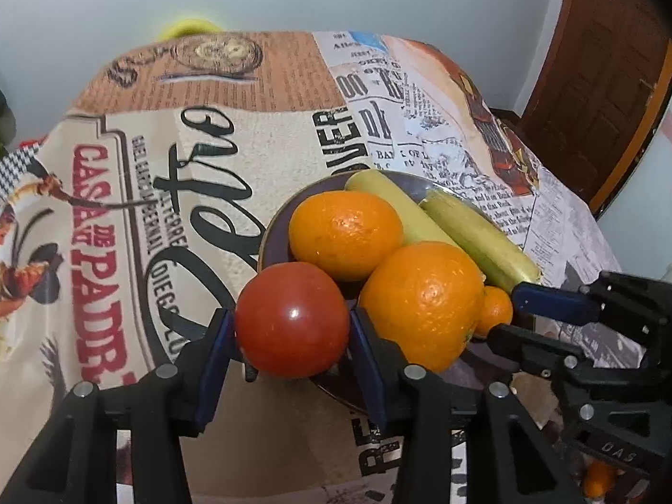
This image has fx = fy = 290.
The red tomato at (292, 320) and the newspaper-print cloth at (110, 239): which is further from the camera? the newspaper-print cloth
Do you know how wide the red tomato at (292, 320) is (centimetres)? around 4.2cm
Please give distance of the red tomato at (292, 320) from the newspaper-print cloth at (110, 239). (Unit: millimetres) around 174mm
